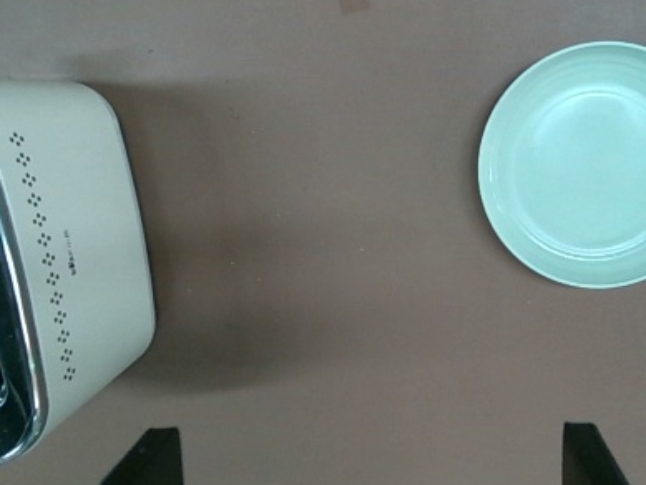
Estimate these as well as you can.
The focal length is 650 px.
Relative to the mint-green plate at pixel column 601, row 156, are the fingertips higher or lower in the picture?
lower
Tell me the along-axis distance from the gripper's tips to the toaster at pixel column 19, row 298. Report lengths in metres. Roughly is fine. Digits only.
0.22
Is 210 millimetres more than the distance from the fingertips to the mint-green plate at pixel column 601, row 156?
nope
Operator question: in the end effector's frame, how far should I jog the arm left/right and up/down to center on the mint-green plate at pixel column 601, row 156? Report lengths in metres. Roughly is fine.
0.16 right, 0.06 up
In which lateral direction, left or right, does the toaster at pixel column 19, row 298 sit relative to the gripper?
left
